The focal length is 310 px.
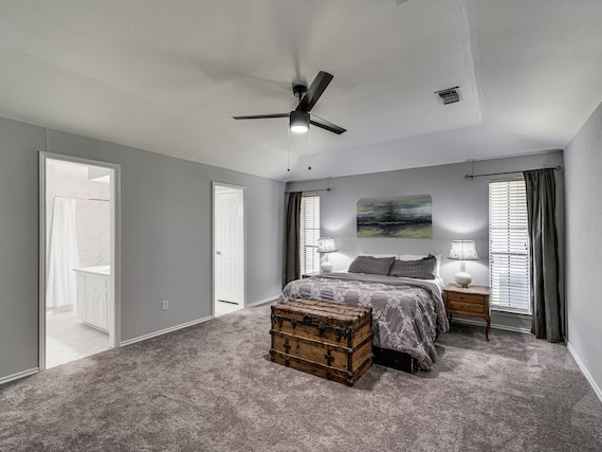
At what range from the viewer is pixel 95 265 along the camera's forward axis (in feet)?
18.4

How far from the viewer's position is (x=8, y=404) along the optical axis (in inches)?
93.3

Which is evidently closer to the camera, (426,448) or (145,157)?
(426,448)

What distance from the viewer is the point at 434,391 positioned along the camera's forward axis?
8.92ft

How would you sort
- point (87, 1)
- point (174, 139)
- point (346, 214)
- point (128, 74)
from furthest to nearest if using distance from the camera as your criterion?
point (346, 214)
point (174, 139)
point (128, 74)
point (87, 1)

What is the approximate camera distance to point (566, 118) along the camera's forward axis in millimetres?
3080

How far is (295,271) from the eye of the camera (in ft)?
20.2

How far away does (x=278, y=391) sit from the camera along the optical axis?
2675mm

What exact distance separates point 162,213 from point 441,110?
3.59 metres

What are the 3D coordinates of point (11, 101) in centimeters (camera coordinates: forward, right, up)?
(257, -250, 107)

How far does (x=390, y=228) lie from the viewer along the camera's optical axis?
17.3 feet

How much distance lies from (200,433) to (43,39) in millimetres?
2883

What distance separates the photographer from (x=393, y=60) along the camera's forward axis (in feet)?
7.98

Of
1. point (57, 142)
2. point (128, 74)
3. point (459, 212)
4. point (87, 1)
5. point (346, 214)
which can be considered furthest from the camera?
point (346, 214)

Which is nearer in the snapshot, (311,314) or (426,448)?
(426,448)

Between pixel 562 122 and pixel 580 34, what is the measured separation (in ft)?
5.33

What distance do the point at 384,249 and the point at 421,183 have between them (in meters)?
1.21

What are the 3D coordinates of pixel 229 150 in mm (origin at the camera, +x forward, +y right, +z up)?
(4576, -1071, 1110)

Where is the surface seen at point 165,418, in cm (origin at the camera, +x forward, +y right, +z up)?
(226, -100, -142)

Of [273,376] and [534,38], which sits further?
[273,376]

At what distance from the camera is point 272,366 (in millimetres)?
3140

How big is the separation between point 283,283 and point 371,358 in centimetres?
334

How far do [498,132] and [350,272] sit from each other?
266 centimetres
